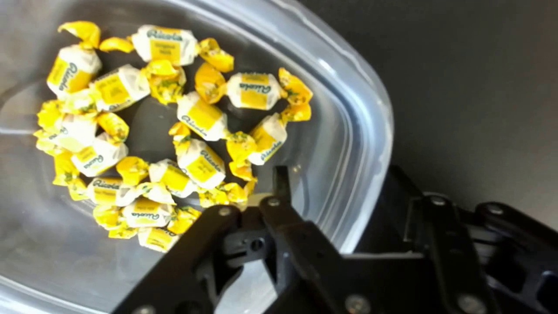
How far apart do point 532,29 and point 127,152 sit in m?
0.216

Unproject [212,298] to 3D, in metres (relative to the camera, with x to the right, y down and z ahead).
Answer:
(-0.022, 0.045, 0.102)

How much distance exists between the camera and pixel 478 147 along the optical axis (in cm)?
18.2

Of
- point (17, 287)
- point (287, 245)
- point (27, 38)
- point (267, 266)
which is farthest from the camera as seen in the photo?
point (17, 287)

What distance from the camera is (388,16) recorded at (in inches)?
5.94

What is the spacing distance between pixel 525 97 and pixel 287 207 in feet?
0.481

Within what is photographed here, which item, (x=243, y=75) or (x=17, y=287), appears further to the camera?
(x=17, y=287)

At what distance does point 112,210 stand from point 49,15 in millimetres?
100

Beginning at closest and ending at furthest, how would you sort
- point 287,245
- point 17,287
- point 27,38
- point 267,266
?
point 287,245, point 267,266, point 27,38, point 17,287

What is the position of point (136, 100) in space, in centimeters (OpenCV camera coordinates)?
(-7.1, -2.9, 15.8)

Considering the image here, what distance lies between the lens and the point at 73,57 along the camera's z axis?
14.5cm

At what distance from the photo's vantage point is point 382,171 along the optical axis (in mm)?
162

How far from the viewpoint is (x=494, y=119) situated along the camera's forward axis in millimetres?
176

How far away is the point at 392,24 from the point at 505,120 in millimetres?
86

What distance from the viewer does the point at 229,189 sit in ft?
0.567

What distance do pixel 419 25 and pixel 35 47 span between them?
0.596 ft

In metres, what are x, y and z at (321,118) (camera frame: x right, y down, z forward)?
(0.022, -0.021, 0.170)

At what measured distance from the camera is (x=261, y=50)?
5.98 inches

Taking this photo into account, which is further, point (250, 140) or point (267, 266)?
point (250, 140)

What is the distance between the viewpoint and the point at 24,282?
19.8 cm

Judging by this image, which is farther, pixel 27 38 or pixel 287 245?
pixel 27 38

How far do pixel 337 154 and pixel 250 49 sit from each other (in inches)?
2.82

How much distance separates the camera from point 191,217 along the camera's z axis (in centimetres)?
17.9
